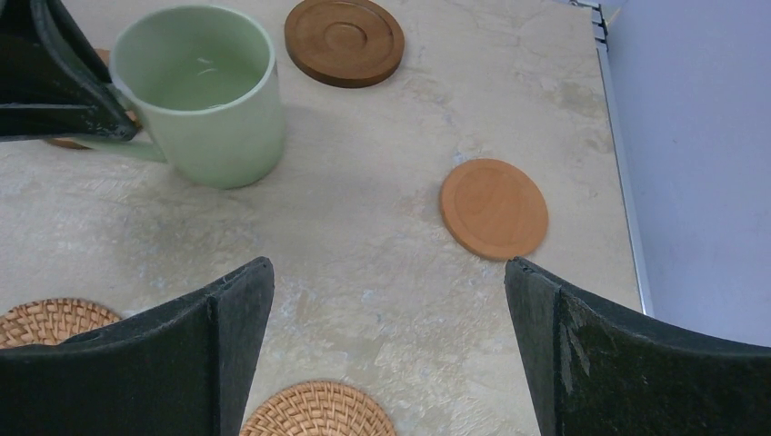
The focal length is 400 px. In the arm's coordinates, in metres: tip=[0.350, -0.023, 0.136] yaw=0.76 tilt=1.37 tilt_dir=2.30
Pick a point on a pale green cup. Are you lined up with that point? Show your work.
Pale green cup: at (194, 74)
Where the gripper would land if lowered vertically: (360, 334)
Gap right in the picture ≈ -0.122 m
Gap up in the picture ≈ 0.155 m
Picture right, in the arm's axes = (cos(yaw), sin(yaw)) = (cos(0.76), sin(0.76)) = (0.725, 0.689)
Picture up, in the arm's axes = (-sin(yaw), cos(yaw)) = (-0.689, 0.725)
Move = gap right * picture right + gap up * picture up = -0.122 * (0.725, 0.689) + 0.155 * (-0.689, 0.725) = (-0.195, 0.028) m
Goal = tip + move = (0.350, -0.023) + (-0.195, 0.028) = (0.155, 0.005) m
Length of the move = sqrt((-0.195)^2 + 0.028^2) = 0.197 m
Lined up (within 0.02 m)? 0.197 >= 0.02, so no
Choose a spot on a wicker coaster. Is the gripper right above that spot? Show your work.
Wicker coaster: at (319, 408)
Where the gripper would land if lowered vertically: (360, 334)
Gap right in the picture ≈ -0.022 m
Gap up in the picture ≈ -0.045 m
Picture right, in the arm's axes = (cos(yaw), sin(yaw)) = (cos(0.76), sin(0.76)) = (0.725, 0.689)
Picture up, in the arm's axes = (-sin(yaw), cos(yaw)) = (-0.689, 0.725)
Move = gap right * picture right + gap up * picture up = -0.022 * (0.725, 0.689) + (-0.045) * (-0.689, 0.725) = (0.015, -0.048) m
Goal = tip + move = (0.350, -0.023) + (0.015, -0.048) = (0.365, -0.071) m
Length of the move = sqrt(0.015^2 + (-0.048)^2) = 0.050 m
Lined up (within 0.02 m)? 0.050 >= 0.02, so no
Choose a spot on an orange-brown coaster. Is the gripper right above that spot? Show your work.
Orange-brown coaster: at (491, 199)
Where the gripper would land if lowered vertically: (360, 334)
Gap right in the picture ≈ 0.101 m
Gap up in the picture ≈ 0.108 m
Picture right, in the arm's axes = (cos(yaw), sin(yaw)) = (cos(0.76), sin(0.76)) = (0.725, 0.689)
Picture up, in the arm's axes = (-sin(yaw), cos(yaw)) = (-0.689, 0.725)
Move = gap right * picture right + gap up * picture up = 0.101 * (0.725, 0.689) + 0.108 * (-0.689, 0.725) = (-0.001, 0.148) m
Goal = tip + move = (0.350, -0.023) + (-0.001, 0.148) = (0.349, 0.125) m
Length of the move = sqrt((-0.001)^2 + 0.148^2) = 0.148 m
Lined up (within 0.02 m)? 0.148 >= 0.02, so no
